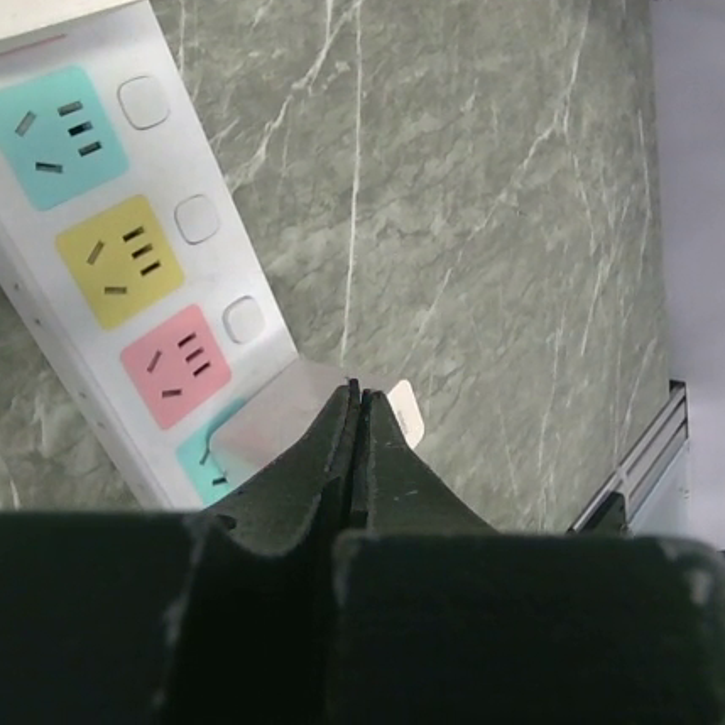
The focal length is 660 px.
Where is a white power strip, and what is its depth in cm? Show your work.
Position in the image: (63, 146)
Endpoints: (0, 281), (209, 151)
Size in pixels = √((209 - 0)² + (281 - 151)²) = 246 px
Actual size ≈ 8.0 cm
Depth = focal length · actual size / size in pixels = 660 · 8.0 / 246 = 21.5 cm
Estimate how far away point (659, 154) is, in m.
0.630
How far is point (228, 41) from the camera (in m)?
0.269
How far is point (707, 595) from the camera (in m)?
0.031
